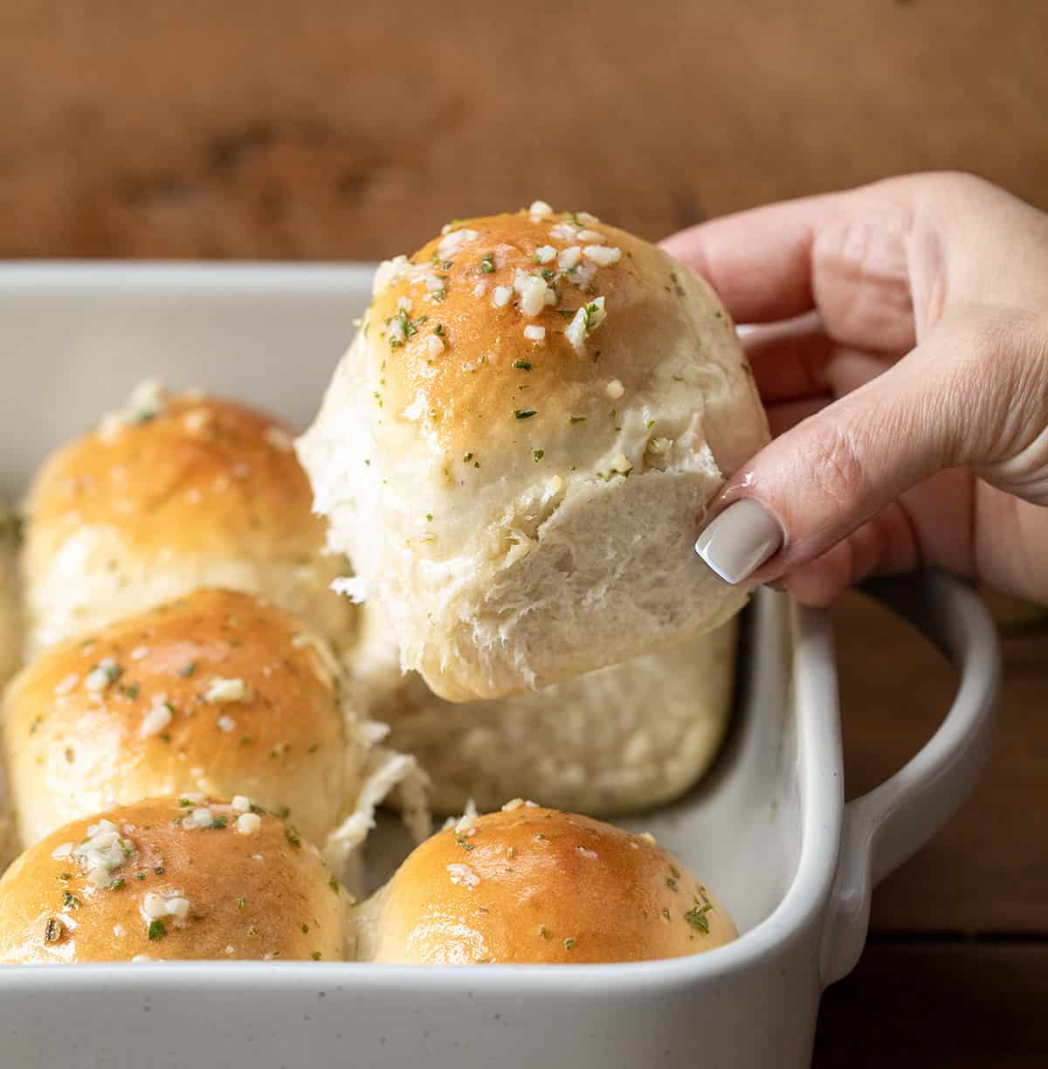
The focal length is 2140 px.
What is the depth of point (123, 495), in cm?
41.7
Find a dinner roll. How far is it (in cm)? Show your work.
Pixel: (534, 452)
Endpoints: (487, 696), (577, 217)
Size in the image = sqrt((577 - 487)**2 + (696 - 217)**2) = 487 px
Actual size ~ 7.6 cm
Distance from the camera = focal length * actual size / size in the image = 2140 * 7.6 / 487 = 33.4 cm
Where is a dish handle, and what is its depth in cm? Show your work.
Pixel: (927, 771)
Endpoints: (831, 982), (972, 591)
Size in the image = sqrt((972 - 831)**2 + (982 - 591)**2) = 416 px
Actual size ~ 6.8 cm
Distance from the camera = focal length * actual size / size in the image = 2140 * 6.8 / 416 = 35.0 cm
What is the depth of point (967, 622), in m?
0.38
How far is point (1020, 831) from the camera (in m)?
0.42
